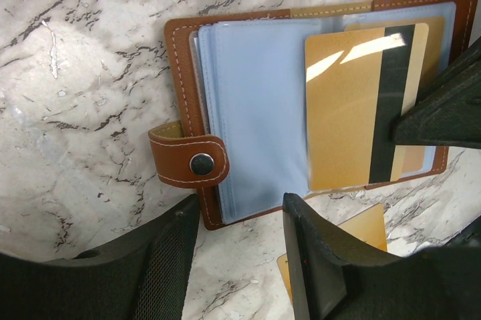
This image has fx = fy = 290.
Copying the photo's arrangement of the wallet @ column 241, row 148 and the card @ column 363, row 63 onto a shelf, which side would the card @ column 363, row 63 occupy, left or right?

right

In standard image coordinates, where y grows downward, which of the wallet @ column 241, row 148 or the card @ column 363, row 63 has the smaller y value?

the card

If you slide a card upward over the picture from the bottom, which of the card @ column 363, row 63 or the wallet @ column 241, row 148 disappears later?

the card

